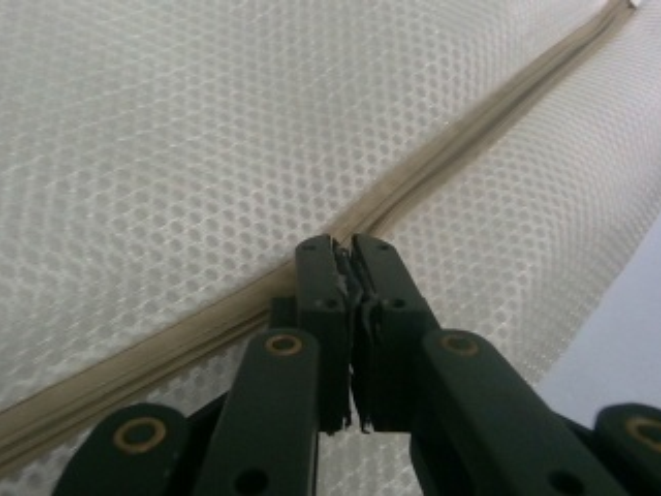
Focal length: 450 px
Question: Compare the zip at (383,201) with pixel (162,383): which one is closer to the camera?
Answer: Pixel (162,383).

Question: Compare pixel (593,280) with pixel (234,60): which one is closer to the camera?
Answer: Pixel (234,60).

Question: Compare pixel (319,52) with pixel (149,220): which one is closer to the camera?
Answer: Pixel (149,220).

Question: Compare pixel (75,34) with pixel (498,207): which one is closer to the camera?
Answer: Pixel (75,34).

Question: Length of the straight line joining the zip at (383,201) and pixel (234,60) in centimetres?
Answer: Approximately 5.6 cm.

